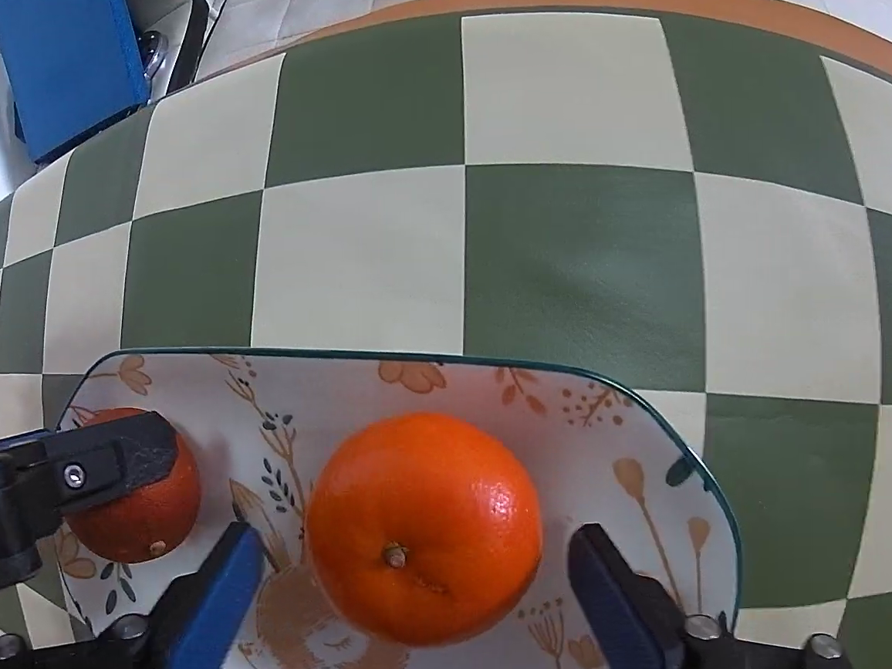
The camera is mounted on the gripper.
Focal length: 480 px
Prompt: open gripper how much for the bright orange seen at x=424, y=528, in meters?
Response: 0.057

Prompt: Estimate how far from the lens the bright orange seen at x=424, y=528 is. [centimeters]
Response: 10.0

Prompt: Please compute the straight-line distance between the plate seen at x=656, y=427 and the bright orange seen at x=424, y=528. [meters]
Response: 0.063

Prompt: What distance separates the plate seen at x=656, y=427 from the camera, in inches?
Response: 4.3

